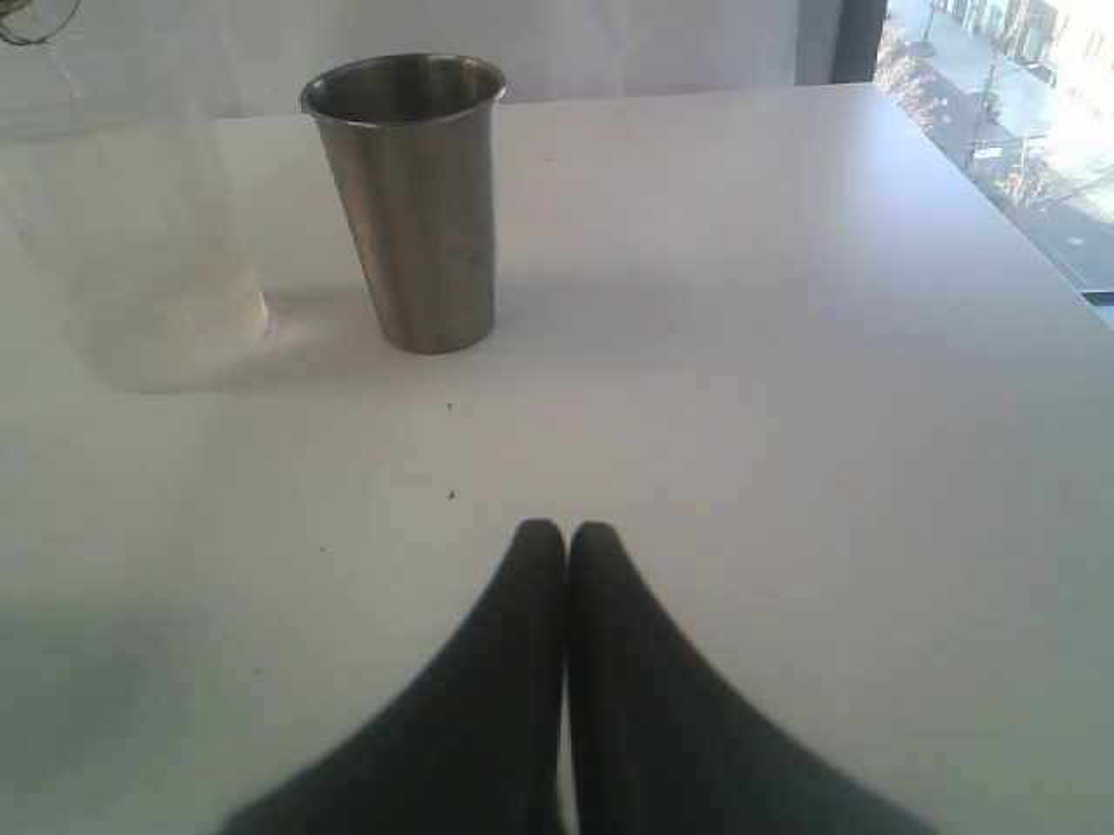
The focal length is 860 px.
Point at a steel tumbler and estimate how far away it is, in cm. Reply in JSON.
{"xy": [409, 199], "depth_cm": 36.7}
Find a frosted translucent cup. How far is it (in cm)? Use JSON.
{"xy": [131, 244], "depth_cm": 37.6}
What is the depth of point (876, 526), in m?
0.32
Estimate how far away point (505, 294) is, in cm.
47.7
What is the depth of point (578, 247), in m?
0.52
